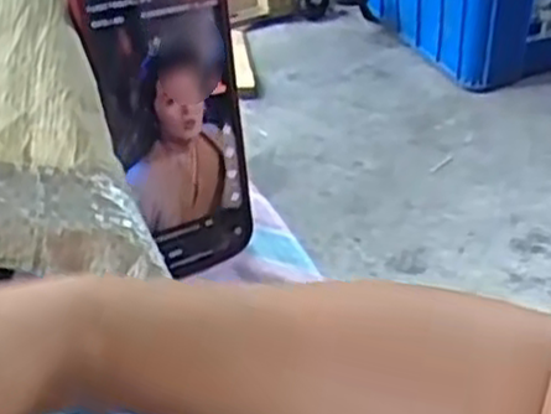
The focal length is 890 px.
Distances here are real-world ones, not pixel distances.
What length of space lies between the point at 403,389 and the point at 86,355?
0.117m

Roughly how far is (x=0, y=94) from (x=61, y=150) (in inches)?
1.47

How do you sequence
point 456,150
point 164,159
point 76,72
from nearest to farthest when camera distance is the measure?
point 76,72, point 164,159, point 456,150

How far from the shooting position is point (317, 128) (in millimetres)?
2169

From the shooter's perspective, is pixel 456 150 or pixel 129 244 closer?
pixel 129 244

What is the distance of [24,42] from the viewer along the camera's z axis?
1.220 feet

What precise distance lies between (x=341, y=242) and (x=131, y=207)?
141.6 cm

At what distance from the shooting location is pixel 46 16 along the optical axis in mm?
379

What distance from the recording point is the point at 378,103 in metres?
2.206

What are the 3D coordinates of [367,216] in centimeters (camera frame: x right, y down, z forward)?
(19.5, 1.9, 190.4)

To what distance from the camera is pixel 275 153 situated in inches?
82.16

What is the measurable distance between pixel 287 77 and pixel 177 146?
1971 millimetres

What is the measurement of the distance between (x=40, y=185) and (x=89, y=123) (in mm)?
41

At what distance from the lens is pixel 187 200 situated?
1.438 ft

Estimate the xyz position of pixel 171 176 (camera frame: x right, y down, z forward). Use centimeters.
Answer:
(-5.0, -1.5, 42.9)

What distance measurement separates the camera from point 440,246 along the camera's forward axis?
5.799 feet

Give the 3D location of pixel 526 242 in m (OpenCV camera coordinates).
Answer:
(0.498, 0.070, 1.775)

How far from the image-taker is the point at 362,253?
1739mm

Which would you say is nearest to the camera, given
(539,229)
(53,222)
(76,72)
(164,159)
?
(53,222)

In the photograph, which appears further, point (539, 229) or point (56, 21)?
point (539, 229)

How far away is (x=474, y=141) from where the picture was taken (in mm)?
2081

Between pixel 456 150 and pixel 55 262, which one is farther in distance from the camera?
pixel 456 150

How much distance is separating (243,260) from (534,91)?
6.546ft
